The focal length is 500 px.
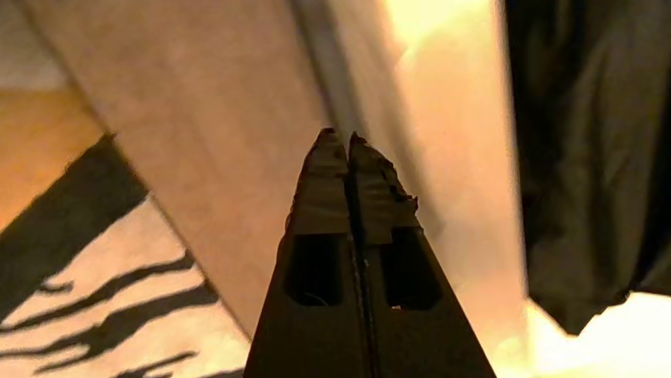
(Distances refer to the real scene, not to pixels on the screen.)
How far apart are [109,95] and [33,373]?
1.525 feet

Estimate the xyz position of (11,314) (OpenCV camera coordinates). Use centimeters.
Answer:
(-42.3, 16.4, 62.0)

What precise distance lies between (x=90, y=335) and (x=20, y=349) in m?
0.099

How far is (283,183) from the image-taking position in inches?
22.95

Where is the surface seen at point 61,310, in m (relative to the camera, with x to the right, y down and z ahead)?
(-0.361, 0.160, 0.630)

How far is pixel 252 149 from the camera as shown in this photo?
550 mm

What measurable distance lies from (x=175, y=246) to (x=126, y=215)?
0.236ft

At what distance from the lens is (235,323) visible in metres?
0.698

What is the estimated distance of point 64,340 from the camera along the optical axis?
66.1cm

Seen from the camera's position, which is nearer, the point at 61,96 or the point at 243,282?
the point at 61,96

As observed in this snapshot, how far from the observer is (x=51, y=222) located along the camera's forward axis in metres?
0.553

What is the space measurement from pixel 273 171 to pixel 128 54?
7.83 inches

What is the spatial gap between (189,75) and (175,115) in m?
0.048

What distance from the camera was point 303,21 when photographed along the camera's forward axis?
18.92 inches

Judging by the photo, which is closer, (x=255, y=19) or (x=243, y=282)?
(x=255, y=19)

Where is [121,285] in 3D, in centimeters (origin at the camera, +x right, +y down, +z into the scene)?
(-27.7, 12.5, 62.4)

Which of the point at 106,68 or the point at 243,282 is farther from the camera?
the point at 243,282

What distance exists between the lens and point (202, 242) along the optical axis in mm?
611

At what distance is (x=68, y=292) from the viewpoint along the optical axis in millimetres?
615

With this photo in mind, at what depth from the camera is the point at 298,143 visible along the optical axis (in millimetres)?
557

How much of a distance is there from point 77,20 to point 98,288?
1.119 feet
